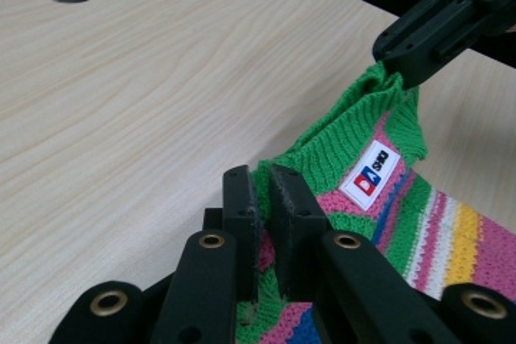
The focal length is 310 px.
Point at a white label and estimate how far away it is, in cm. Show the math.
Position in the image: (364, 184)
Edge pixels: (357, 164), (385, 185)
Size in pixels = sqrt((385 - 357)**2 + (185 - 164)**2) = 35 px
Physical size ~ 1.4 cm
Distance = focal length * physical size / size in pixels = 310 * 1.4 / 35 = 12.4 cm
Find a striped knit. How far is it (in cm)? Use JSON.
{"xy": [443, 245], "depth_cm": 18.8}
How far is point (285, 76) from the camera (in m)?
0.274
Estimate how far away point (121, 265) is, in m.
0.163
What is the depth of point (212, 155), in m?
0.213
